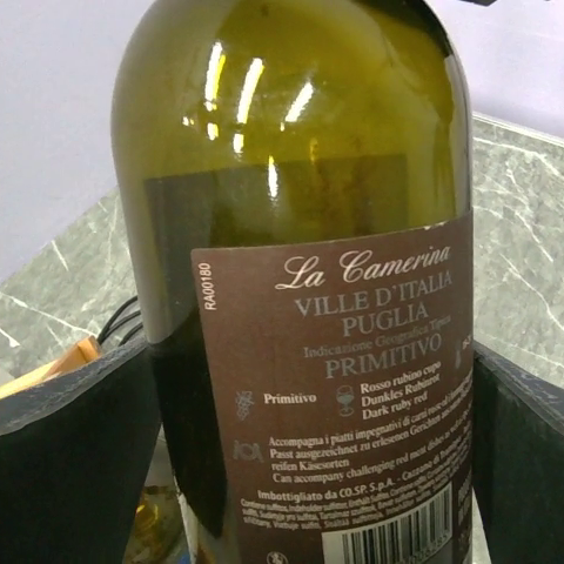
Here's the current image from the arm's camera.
- Tell me the distance between the camera and the bottle at (293, 116). I need it in mm. Digits only.
= 82
